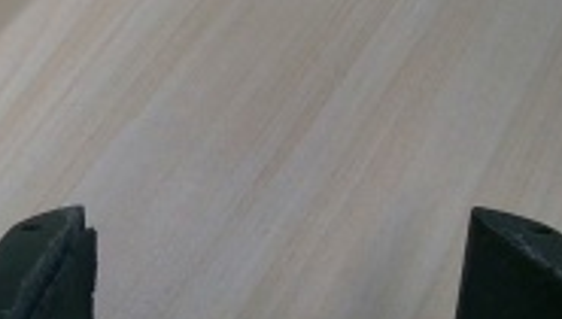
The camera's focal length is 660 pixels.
<question>What distance separates the spot at pixel (399,165) from the camera, in centimetres? Format: JSON</question>
<answer>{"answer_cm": 16.2}</answer>
<question>Which is closer: the spot at pixel (28,34), the spot at pixel (250,195)? Format: JSON</question>
<answer>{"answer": "spot at pixel (250,195)"}</answer>
<question>The spot at pixel (259,211) and the spot at pixel (438,31): which is further from the camera? Format: JSON</question>
<answer>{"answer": "spot at pixel (438,31)"}</answer>
<question>The spot at pixel (408,83) is less than 9 centimeters from camera, true? Format: JSON</question>
<answer>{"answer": false}</answer>
<question>Let me know the depth of the spot at pixel (4,165). (in centimetres) Format: JSON</question>
<answer>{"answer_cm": 15.9}</answer>
<question>Compute the norm of the vector from the spot at pixel (250,195) to the spot at pixel (4,165). (in centimetres) Format: JSON</question>
<answer>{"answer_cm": 6.2}</answer>
<question>Using depth, how far is the spot at pixel (28,34) from the spot at pixel (408,83), in centimetres? Format: JSON</question>
<answer>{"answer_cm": 10.4}</answer>
